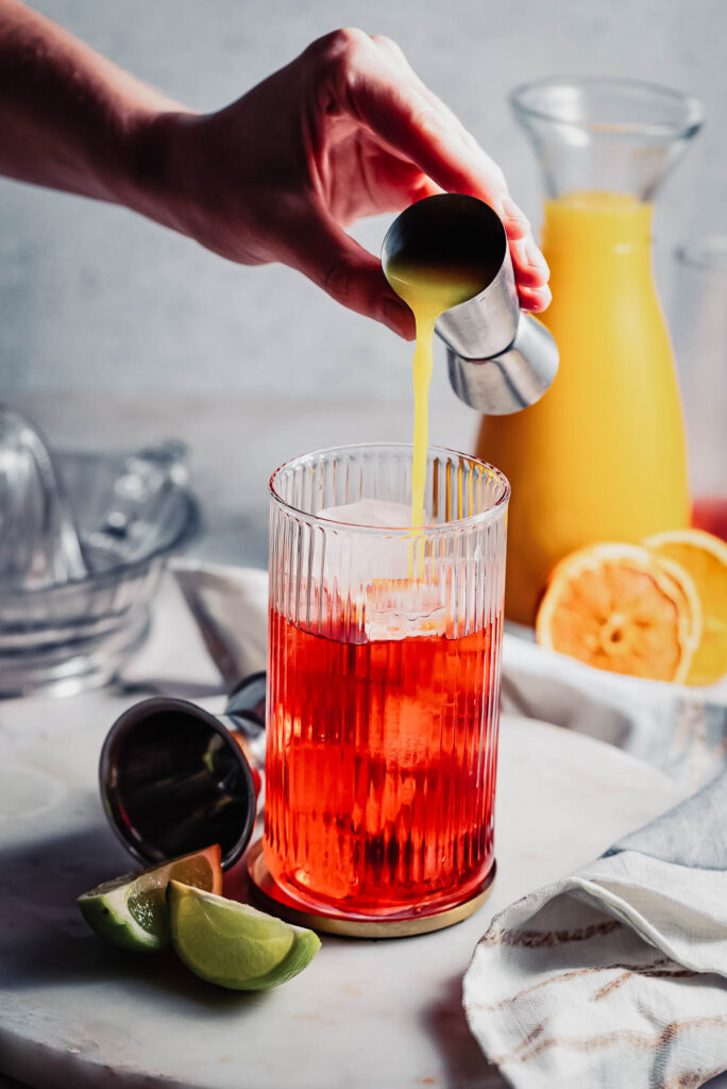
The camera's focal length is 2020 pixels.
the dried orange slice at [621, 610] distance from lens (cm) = 80
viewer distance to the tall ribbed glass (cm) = 60
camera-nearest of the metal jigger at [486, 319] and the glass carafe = metal jigger
